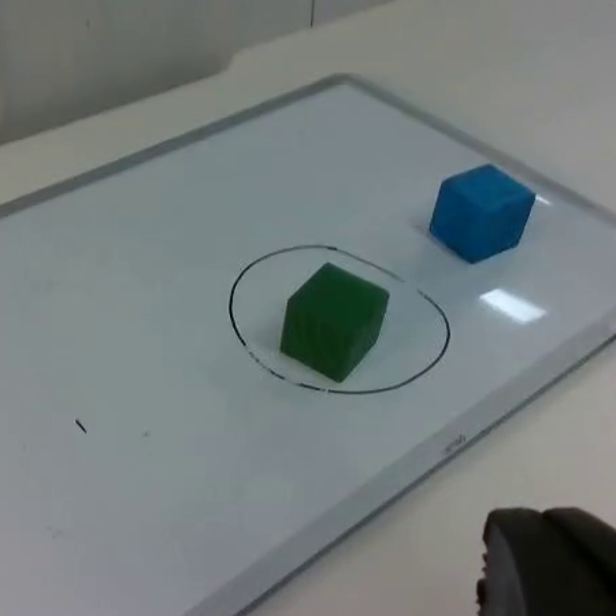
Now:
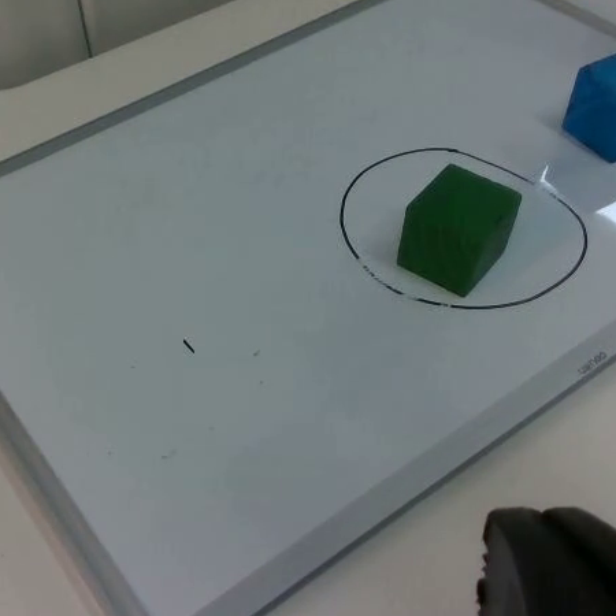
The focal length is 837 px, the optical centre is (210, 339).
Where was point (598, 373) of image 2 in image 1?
[459, 455]
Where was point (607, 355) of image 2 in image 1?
[466, 438]
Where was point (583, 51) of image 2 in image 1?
[448, 163]
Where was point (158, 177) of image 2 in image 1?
[56, 263]
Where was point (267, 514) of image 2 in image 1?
[153, 592]
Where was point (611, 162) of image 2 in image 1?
[471, 263]
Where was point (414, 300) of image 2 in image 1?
[295, 385]
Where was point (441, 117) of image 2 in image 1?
[322, 217]
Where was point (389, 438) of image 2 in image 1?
[270, 517]
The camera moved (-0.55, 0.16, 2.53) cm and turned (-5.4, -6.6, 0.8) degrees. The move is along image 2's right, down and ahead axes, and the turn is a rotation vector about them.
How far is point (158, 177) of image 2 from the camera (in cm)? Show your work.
Same point in image 1: (56, 263)
Lens distortion: small
Without the rotation = (56, 263) rotated by (5.4, 6.6, -0.8) degrees = (151, 186)
Parallax in y = 186 − 177 = 9 px, too small to triangulate
Depth by eye ≈ 61.2 cm
